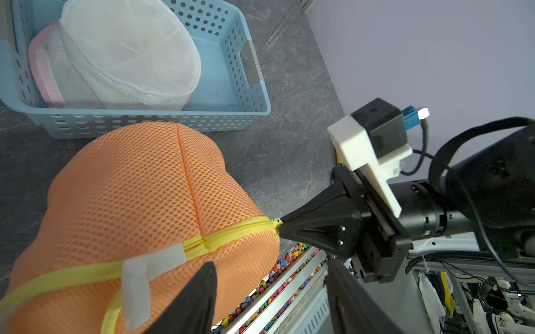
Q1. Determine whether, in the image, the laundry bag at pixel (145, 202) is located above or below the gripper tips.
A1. Above.

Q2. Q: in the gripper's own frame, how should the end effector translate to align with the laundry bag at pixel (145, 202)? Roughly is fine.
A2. 3 in to the left, 0 in up.

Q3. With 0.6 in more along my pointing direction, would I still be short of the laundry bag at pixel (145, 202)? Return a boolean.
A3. True

